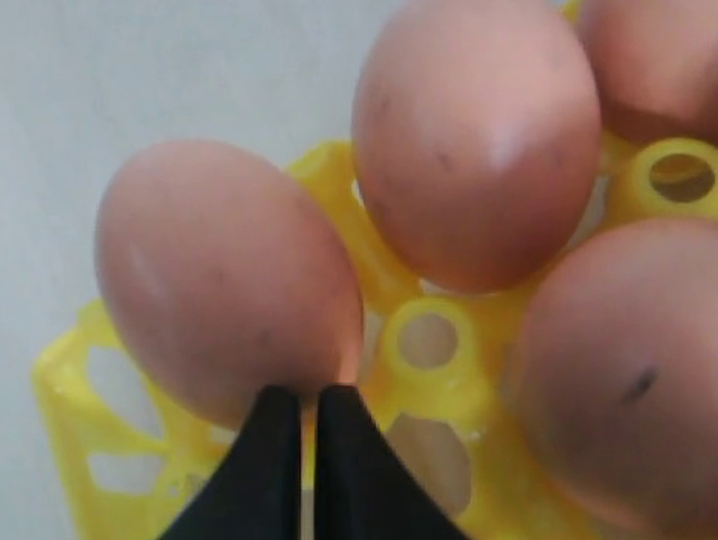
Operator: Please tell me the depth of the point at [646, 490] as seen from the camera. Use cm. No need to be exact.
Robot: 9
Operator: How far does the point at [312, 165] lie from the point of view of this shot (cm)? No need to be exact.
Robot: 14
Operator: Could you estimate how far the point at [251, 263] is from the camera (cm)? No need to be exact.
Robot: 11
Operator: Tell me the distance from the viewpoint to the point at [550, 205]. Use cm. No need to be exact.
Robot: 12
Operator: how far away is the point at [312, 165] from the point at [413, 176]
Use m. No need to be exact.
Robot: 0.03
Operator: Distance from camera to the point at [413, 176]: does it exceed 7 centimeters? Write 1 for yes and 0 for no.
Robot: 1
